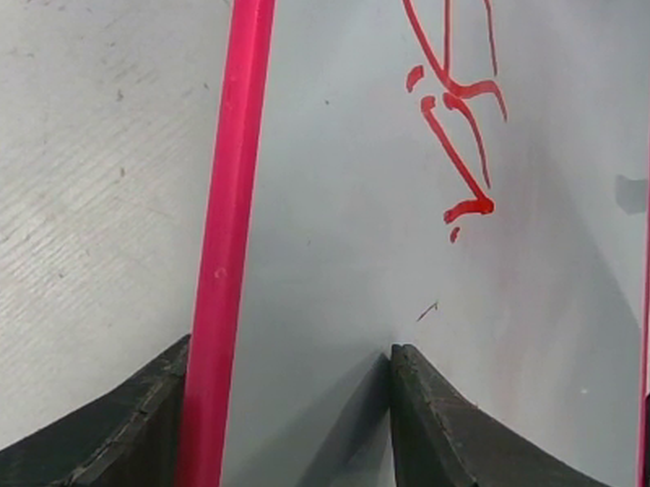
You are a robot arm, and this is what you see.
> Of the spot at pixel 151,223 and the spot at pixel 459,68, which has the smaller depth?
Closer: the spot at pixel 459,68
> Of the spot at pixel 332,114 and the spot at pixel 632,213, which has the smaller depth?
Closer: the spot at pixel 332,114
> Of the spot at pixel 572,52 and the spot at pixel 637,127, which has the smaller depth?
Closer: the spot at pixel 572,52
> How far does the camera sit from the spot at pixel 25,5?
11.8 inches, roughly.
> Find the real distance, not the image one, between the spot at pixel 459,68 and the spot at pixel 632,213.
Roughly 7.5 inches in a straight line.
> Could you work out the distance between the spot at pixel 637,127 and the spot at pixel 332,114?
It's about 10.3 inches.
